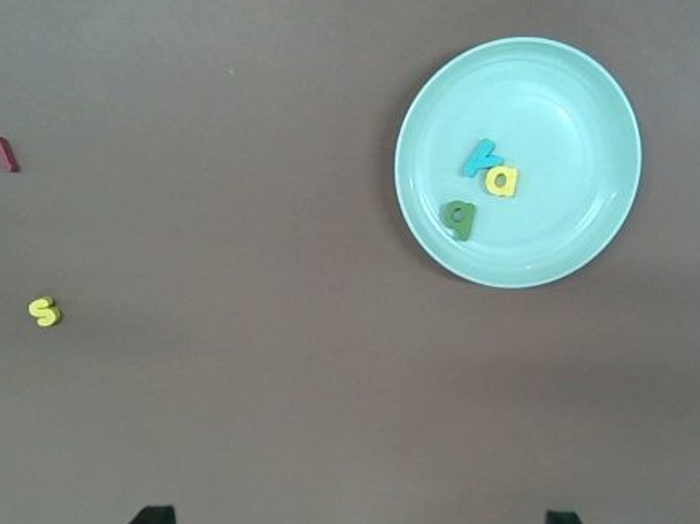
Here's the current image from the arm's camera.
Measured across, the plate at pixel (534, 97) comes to 19.7 cm.
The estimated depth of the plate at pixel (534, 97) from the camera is 50.4 cm.
